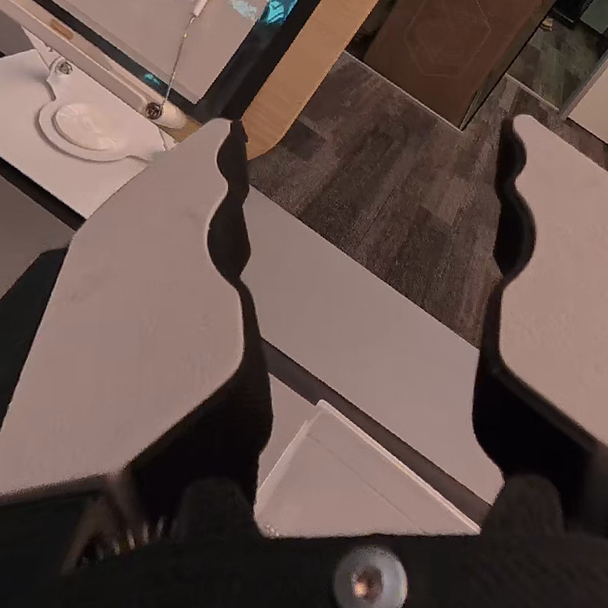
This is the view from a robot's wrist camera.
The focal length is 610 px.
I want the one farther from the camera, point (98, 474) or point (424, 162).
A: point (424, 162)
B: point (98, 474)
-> A
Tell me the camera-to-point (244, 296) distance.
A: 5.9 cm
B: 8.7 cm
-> B
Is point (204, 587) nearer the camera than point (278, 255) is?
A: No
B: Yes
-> B
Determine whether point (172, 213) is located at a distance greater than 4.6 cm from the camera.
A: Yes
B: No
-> A
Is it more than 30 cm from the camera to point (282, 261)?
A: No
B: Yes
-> B
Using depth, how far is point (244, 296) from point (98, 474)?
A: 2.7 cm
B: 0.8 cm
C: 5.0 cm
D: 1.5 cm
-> A
